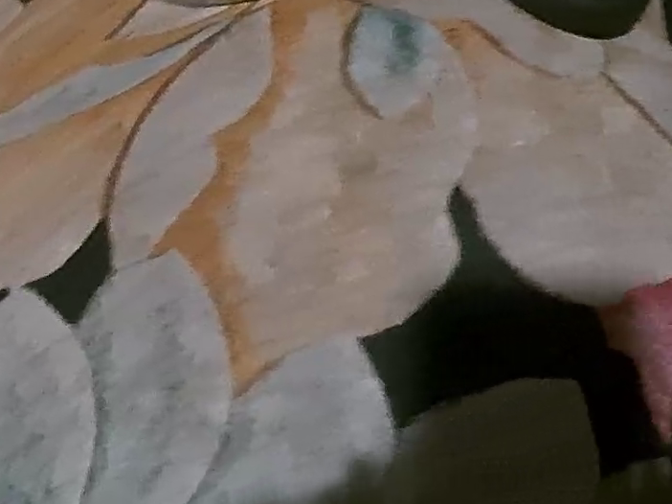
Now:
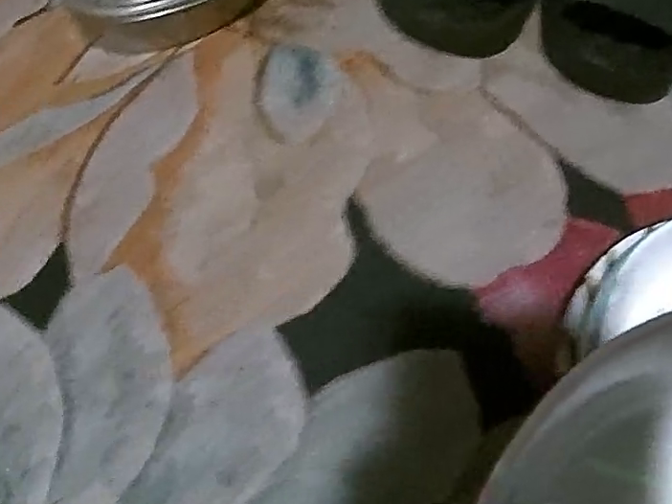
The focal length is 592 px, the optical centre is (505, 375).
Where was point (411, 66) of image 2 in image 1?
[523, 42]
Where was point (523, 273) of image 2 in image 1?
[652, 293]
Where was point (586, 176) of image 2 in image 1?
out of view
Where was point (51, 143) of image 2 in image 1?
[97, 104]
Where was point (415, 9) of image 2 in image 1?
out of view
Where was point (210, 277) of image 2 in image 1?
[281, 273]
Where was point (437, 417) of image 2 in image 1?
[550, 460]
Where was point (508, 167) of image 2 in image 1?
[635, 166]
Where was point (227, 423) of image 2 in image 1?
[295, 454]
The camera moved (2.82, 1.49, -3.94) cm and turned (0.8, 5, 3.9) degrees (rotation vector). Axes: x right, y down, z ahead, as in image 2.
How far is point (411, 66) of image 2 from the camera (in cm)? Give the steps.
Same point in image 1: (523, 42)
Lens distortion: too large to triangulate
Estimated depth ≈ 29.5 cm
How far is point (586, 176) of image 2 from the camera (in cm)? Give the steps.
Same point in image 1: out of view, so can't triangulate
Estimated depth ≈ 30.6 cm
